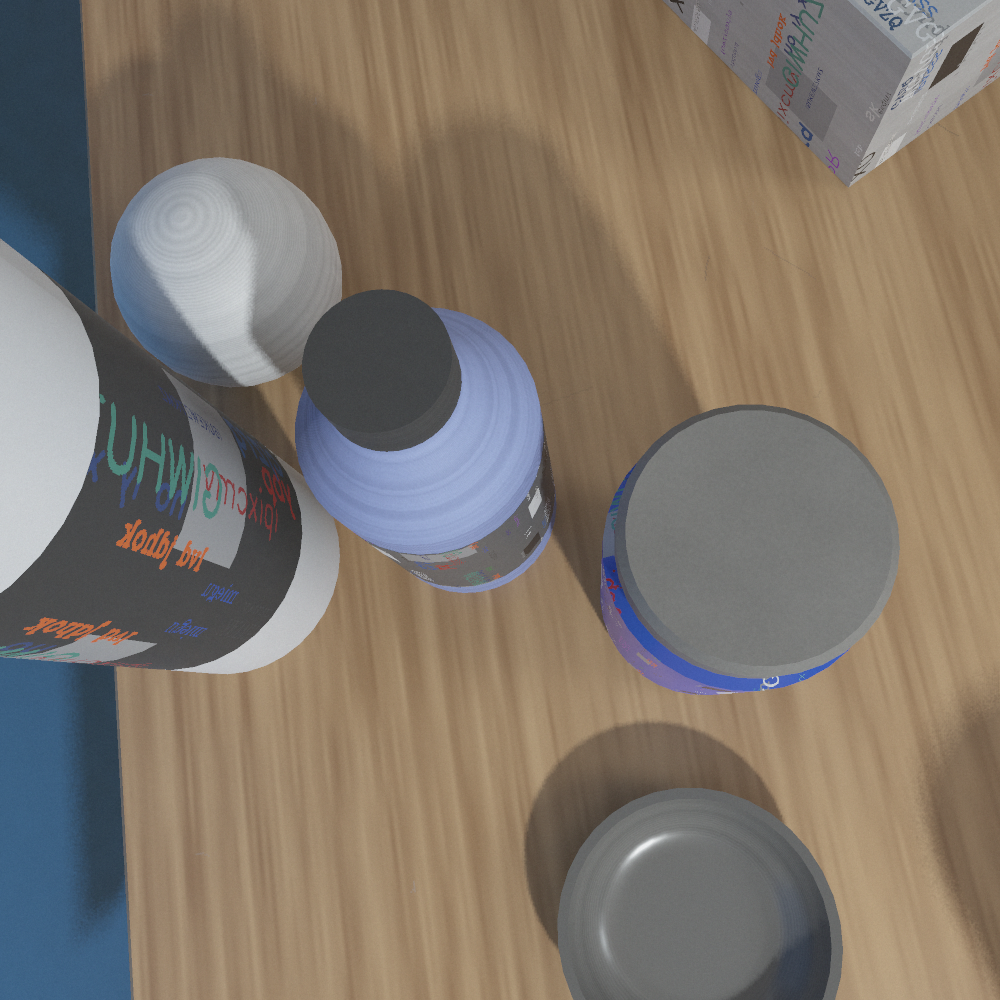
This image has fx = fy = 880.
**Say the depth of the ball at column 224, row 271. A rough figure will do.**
25 centimetres

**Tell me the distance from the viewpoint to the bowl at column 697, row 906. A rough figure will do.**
26 centimetres

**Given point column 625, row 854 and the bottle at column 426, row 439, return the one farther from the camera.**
point column 625, row 854

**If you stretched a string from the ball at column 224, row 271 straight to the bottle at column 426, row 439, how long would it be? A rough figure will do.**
11 centimetres

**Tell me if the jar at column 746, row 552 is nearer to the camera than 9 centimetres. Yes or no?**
no

